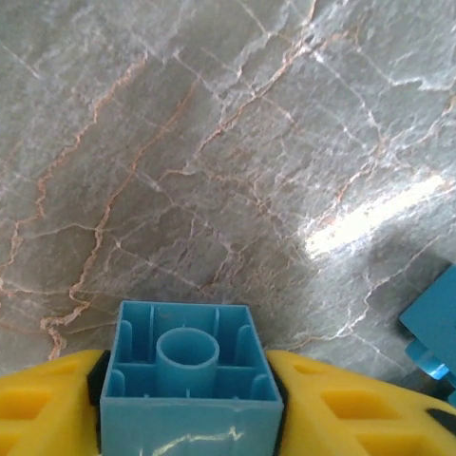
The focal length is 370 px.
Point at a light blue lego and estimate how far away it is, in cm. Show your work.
Location: (190, 387)
Edges: (105, 378), (273, 378)
Span in the image = 273 - 105 = 168 px
True span ≈ 3.3 cm
Depth = focal length · true span / span in the image = 370 · 3.3 / 168 = 7.3 cm
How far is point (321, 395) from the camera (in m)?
0.07
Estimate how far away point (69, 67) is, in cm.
7.4
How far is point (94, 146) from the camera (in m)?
0.08
